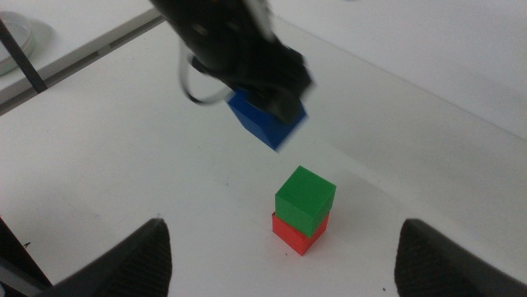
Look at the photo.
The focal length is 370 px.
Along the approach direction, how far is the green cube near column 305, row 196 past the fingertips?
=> 259 millimetres
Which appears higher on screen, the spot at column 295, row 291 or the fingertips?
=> The fingertips
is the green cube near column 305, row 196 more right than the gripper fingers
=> Yep
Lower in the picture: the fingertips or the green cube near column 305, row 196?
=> The fingertips
